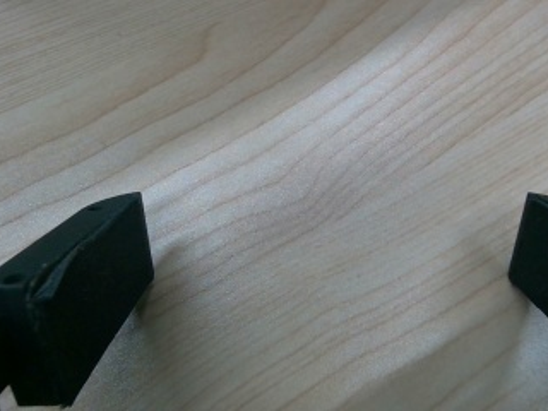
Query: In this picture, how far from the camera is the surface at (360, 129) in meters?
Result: 0.155
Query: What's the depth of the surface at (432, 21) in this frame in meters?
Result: 0.178
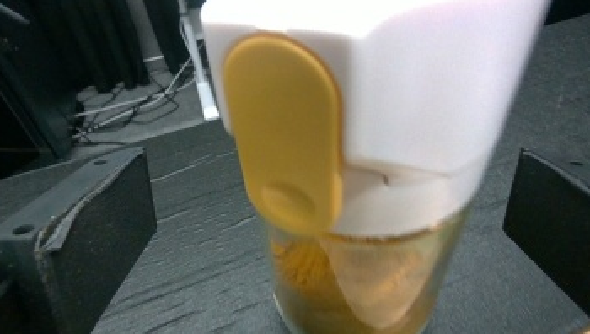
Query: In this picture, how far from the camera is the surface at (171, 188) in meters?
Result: 0.268
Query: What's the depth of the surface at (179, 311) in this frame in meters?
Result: 0.198
